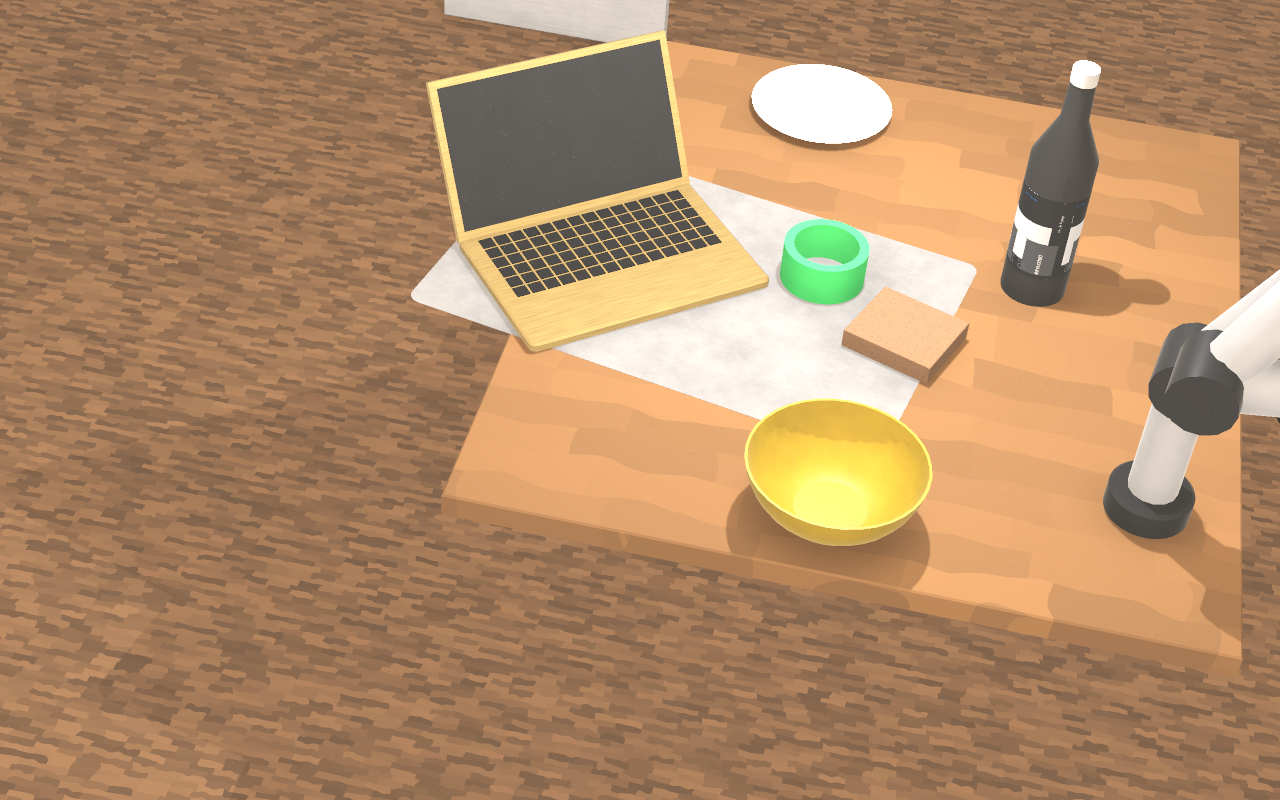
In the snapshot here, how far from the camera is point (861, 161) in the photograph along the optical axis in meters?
2.51

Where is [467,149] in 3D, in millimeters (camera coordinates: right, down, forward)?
(-199, -289, 2302)

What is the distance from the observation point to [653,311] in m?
2.25

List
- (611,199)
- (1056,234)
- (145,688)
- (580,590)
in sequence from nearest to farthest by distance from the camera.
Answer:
1. (1056,234)
2. (611,199)
3. (145,688)
4. (580,590)

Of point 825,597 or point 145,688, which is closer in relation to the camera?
point 145,688

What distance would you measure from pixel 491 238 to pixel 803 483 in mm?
509

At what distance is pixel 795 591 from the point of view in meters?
2.83

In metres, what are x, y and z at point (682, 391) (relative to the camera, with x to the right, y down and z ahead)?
(0.046, -0.009, 2.168)

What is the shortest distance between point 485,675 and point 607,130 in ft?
2.55

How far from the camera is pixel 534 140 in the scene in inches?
91.93

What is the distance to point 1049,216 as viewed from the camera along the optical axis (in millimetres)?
2231

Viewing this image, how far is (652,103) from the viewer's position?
2.39 m

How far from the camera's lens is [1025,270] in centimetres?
228.9

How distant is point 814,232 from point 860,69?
1603 mm

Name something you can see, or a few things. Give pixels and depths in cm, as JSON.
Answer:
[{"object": "bottle", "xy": [1054, 198], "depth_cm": 221.4}, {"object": "box", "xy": [905, 334], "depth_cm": 222.6}]

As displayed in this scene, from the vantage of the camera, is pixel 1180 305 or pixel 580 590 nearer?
pixel 1180 305

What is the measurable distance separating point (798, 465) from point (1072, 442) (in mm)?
310

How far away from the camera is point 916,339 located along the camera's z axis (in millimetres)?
2221
